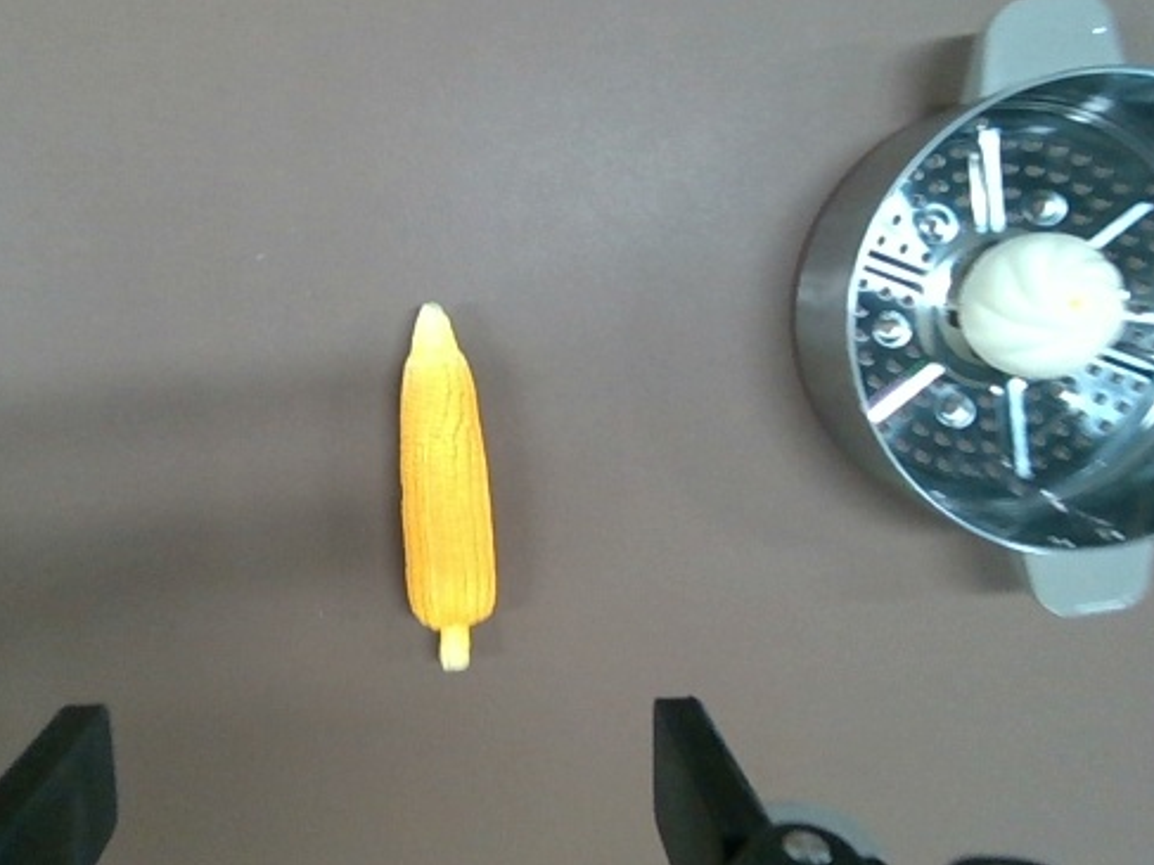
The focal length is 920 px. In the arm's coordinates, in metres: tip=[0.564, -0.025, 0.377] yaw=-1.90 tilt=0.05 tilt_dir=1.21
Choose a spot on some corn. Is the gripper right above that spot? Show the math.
Corn: pixel (444, 465)
Where the gripper would land: (450, 421)
Gap right in the image ≈ -0.003 m
Gap up in the image ≈ -0.023 m
Image right, in the arm's axes = (cos(yaw), sin(yaw)) = (cos(-1.90), sin(-1.90)) = (-0.323, -0.946)
Image up, in the arm's axes = (-sin(yaw), cos(yaw)) = (0.946, -0.323)
Move = gap right × image right + gap up × image up = -0.003 × (-0.323, -0.946) + (-0.023) × (0.946, -0.323) = (-0.021, 0.010) m
New position = tip + move = (0.564, -0.025) + (-0.021, 0.010) = (0.543, -0.015) m
Distance to move = √((-0.021)² + 0.010²) = 0.023 m
Lined up (within 0.02 m)? 0.023 ≥ 0.02, so no
